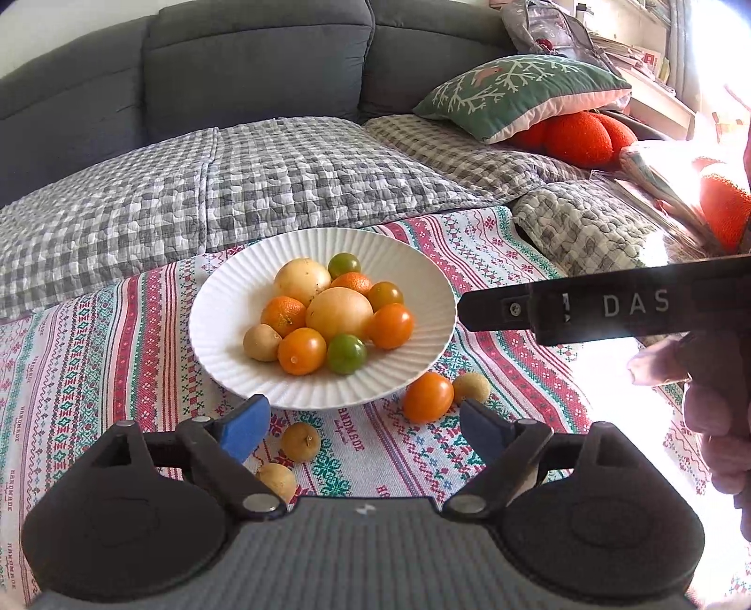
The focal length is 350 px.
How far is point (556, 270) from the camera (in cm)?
36.8
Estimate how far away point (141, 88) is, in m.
0.605
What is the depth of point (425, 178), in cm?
44.3
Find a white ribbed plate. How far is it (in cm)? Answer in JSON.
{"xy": [228, 306], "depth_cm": 28.0}
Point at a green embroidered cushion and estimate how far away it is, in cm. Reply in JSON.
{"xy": [496, 100], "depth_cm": 47.9}
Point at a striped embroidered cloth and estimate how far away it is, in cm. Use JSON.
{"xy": [105, 356], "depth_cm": 25.8}
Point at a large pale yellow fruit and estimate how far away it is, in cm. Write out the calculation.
Pixel: (340, 310)
Endpoints: (306, 317), (372, 311)
Apparent span = √((372 - 306)² + (317 - 311)²) = 66 px
True span ≈ 4.9 cm
Depth = focal length · true span / apparent span = 350 · 4.9 / 66 = 26.0 cm
